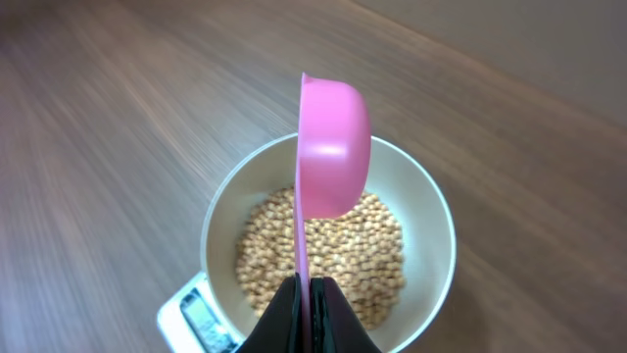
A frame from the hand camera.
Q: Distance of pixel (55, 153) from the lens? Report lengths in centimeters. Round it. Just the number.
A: 42
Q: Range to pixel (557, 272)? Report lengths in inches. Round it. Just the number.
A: 11
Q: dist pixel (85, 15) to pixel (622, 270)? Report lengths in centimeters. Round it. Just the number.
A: 87
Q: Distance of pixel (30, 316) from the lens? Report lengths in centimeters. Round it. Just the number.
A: 31
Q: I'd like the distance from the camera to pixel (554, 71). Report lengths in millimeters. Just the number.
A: 400
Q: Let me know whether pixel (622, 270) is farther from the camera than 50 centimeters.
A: No
